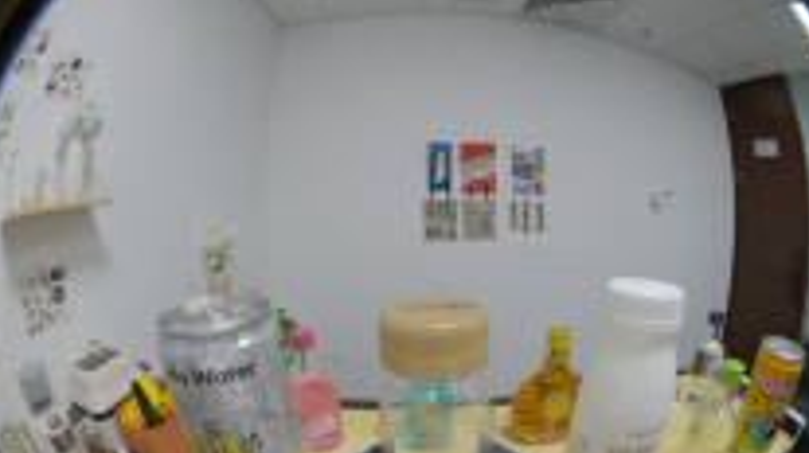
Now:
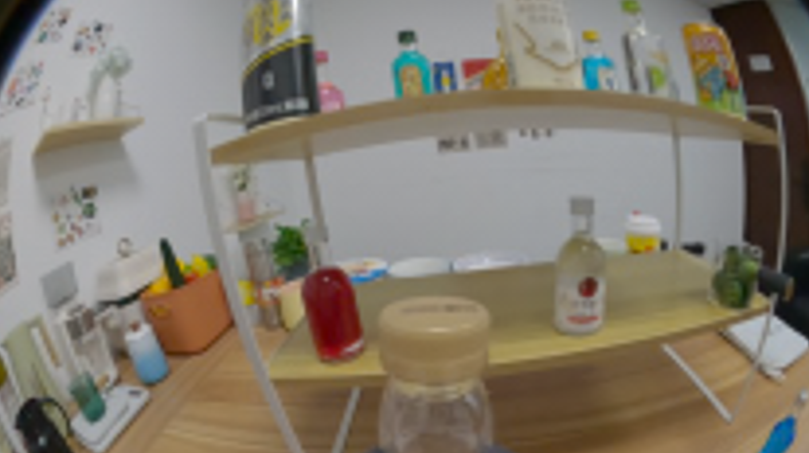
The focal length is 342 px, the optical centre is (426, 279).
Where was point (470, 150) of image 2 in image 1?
[457, 241]
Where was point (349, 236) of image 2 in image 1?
[326, 315]
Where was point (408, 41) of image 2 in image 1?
hidden
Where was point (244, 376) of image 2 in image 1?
out of view
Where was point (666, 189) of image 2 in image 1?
hidden
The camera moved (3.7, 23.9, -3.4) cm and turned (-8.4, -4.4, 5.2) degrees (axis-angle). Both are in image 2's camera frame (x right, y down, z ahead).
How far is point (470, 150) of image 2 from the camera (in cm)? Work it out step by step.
In image 1: (457, 241)
Lens distortion: too large to triangulate
Estimated depth ≈ 189.1 cm
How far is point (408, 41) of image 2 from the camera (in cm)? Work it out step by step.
In image 1: hidden, so can't triangulate
Estimated depth ≈ 26.8 cm
